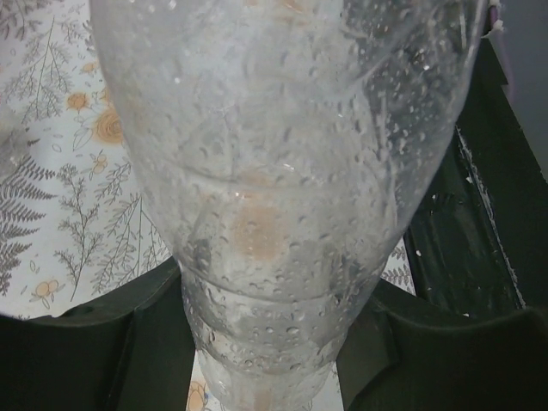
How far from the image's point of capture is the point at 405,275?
0.24m

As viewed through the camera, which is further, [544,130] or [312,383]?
[544,130]

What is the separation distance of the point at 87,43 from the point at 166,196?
1.256 ft

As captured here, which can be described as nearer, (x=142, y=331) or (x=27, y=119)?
(x=142, y=331)

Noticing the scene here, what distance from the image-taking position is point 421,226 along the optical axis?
10.33 inches

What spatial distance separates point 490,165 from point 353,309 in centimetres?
26.0

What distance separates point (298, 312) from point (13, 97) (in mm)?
385

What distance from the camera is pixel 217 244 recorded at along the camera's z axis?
68 mm

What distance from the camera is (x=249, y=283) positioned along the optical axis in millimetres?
72

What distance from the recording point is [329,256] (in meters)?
0.07

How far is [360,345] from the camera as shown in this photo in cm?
8.8

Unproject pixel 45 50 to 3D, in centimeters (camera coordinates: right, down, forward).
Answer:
(-24.6, -16.7, 35.5)

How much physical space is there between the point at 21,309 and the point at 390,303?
26.6 cm

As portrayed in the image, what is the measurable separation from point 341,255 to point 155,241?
8.50 inches

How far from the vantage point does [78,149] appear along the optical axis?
0.973ft

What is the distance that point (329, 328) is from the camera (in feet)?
0.28

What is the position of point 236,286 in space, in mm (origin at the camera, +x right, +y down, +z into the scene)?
(-8, 18, 73)

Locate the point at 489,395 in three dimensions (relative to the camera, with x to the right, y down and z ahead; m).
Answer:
(0.028, 0.025, 0.043)

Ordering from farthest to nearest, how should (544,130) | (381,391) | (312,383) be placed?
(544,130) > (312,383) > (381,391)

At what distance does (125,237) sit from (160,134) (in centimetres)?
22.3

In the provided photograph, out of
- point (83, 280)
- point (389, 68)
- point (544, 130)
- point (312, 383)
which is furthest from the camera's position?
point (544, 130)

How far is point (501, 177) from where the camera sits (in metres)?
0.28

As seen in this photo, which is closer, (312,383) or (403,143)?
(403,143)
